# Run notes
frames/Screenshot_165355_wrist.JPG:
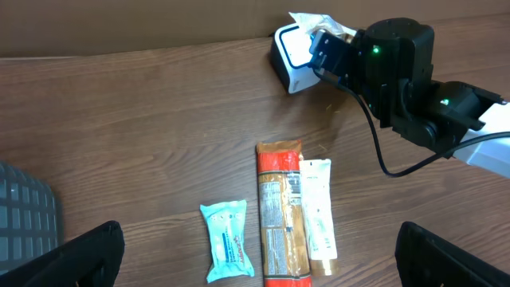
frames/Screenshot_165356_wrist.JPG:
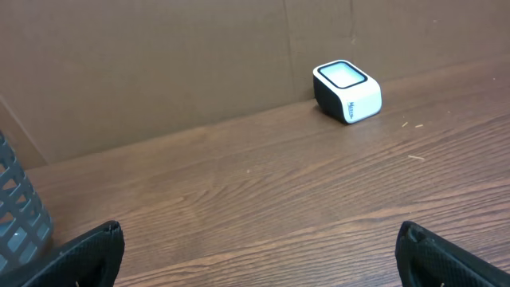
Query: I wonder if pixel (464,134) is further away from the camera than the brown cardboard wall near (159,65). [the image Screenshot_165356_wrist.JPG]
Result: No
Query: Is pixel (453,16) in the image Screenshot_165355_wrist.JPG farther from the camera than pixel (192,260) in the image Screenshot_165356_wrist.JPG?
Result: Yes
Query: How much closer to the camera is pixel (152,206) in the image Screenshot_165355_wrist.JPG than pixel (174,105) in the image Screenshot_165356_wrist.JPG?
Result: 13.4 cm
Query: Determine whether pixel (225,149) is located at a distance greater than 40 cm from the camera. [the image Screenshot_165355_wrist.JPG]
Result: Yes
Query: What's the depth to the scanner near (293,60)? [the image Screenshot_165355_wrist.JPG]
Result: 54.2 cm
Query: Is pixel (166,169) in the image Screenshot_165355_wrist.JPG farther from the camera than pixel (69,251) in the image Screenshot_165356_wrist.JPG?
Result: Yes
